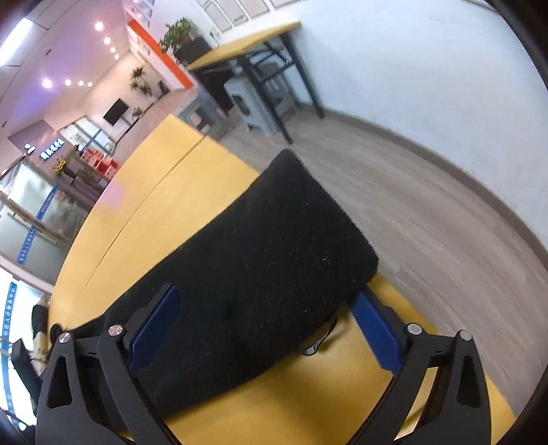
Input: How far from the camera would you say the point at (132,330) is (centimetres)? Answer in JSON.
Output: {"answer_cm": 6.8}
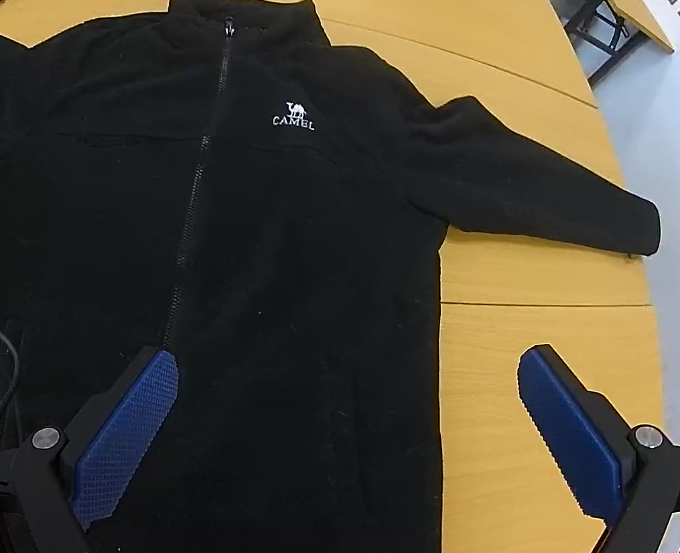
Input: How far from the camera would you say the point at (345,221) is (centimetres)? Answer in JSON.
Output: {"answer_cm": 42.1}
